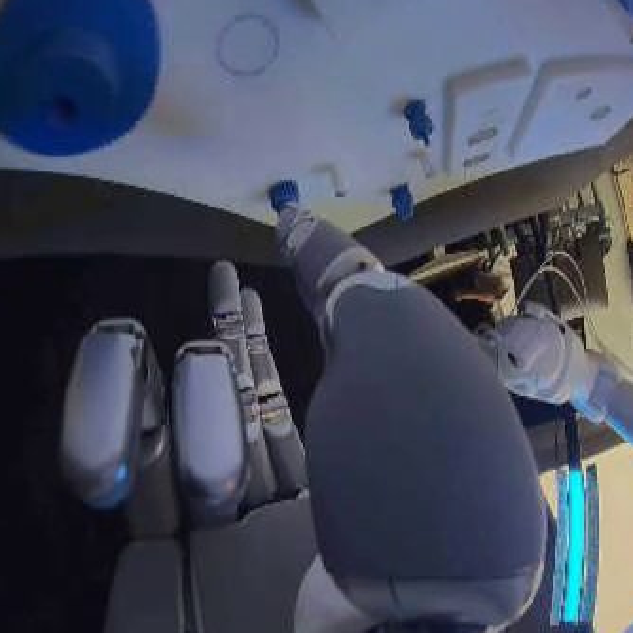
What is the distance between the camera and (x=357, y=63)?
0.10 meters

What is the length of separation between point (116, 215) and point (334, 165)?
16.0 cm

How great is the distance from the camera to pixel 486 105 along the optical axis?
0.403ft

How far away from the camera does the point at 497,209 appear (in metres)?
0.38

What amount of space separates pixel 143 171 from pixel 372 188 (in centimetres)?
18.8

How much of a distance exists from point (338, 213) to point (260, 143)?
13.9 centimetres

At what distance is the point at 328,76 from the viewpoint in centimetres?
10.3

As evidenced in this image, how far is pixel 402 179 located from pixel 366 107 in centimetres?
10.9

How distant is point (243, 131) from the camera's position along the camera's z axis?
4.72 inches

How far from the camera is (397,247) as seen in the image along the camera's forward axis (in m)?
0.50

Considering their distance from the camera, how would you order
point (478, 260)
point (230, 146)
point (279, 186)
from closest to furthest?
1. point (230, 146)
2. point (279, 186)
3. point (478, 260)

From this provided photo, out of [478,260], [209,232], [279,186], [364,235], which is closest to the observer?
[279,186]

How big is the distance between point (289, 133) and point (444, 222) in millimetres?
361

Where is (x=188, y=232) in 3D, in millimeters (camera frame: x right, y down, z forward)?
(-116, -63, 213)

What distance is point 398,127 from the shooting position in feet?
0.49

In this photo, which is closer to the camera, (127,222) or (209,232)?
(127,222)

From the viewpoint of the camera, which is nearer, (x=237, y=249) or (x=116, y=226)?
(x=116, y=226)

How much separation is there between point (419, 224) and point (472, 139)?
22.1 centimetres

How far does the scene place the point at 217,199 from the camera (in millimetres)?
172

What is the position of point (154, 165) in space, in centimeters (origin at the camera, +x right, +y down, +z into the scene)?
(-8.6, -6.7, 11.4)

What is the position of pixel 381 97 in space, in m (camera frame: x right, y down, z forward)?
(0.036, -0.098, 0.122)

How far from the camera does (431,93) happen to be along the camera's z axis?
123 millimetres

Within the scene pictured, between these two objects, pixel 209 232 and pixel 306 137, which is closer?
pixel 306 137
